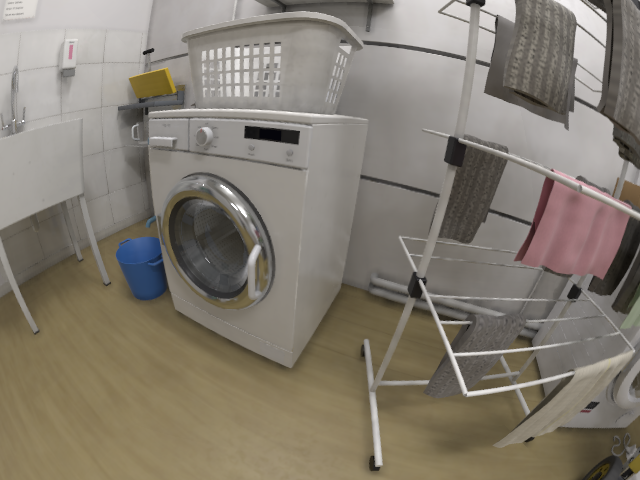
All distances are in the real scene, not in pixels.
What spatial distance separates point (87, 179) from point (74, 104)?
50.7 cm

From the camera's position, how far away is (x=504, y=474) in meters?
0.52

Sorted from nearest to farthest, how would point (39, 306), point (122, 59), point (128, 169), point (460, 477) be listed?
point (460, 477), point (39, 306), point (122, 59), point (128, 169)

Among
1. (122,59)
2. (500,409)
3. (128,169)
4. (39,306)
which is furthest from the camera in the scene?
(128,169)

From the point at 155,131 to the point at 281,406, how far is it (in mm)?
992

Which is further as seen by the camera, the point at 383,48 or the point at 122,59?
the point at 122,59

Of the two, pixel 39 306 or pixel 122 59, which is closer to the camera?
pixel 39 306

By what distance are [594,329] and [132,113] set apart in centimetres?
280.6

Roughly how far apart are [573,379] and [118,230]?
242.2 centimetres

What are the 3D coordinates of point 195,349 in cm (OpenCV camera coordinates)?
(-49.0, 43.1, 94.1)

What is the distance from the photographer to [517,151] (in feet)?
2.90

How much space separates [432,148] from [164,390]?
1387mm

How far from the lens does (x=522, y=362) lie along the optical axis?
978 millimetres

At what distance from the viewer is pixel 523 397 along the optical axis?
80.0 cm

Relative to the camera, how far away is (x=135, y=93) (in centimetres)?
138.5

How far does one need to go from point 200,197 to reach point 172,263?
1.061 ft

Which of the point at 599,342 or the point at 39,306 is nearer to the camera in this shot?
the point at 599,342

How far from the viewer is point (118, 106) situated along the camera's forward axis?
51.70 inches

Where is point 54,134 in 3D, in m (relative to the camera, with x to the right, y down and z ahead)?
(-1.064, -0.423, 0.665)

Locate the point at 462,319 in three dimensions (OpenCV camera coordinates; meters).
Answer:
(0.715, 0.399, 1.206)

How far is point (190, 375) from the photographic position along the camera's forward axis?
0.83 meters

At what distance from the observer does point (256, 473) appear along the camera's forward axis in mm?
563

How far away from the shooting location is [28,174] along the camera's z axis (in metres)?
0.60
